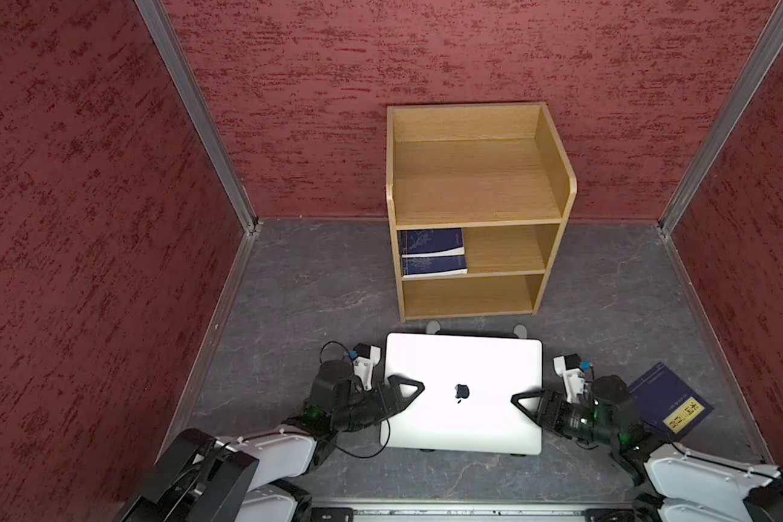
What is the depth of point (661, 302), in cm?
107.3
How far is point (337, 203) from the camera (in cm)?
122.6
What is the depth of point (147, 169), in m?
0.84
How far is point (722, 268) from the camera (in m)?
1.04
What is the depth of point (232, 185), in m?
1.15
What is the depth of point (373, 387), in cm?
79.2
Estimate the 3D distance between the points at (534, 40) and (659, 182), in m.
0.55
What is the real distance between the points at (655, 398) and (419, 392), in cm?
49.8
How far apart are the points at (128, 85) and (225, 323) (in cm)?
52.6
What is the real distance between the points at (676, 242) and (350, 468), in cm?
104.4
